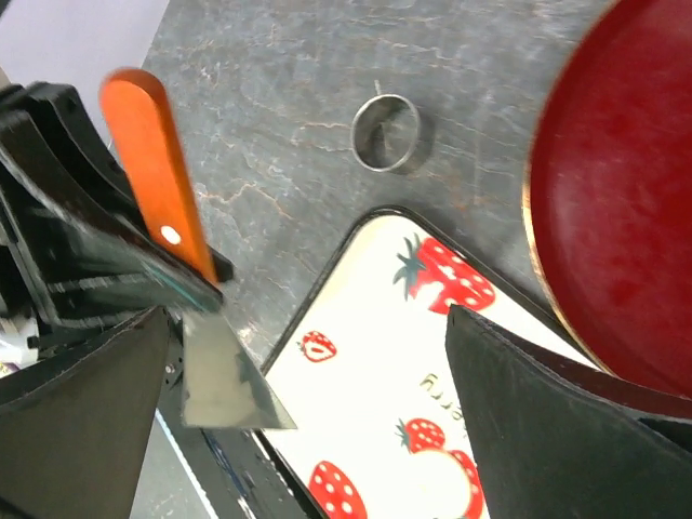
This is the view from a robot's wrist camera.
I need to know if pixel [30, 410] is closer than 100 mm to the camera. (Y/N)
Y
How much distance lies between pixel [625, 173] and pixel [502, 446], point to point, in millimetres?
about 259 mm
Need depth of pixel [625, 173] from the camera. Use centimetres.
about 30.5 cm
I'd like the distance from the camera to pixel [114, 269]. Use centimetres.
about 21.0 cm
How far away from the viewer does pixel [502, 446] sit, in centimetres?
about 10.8 cm
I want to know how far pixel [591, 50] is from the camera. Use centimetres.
about 30.6 cm
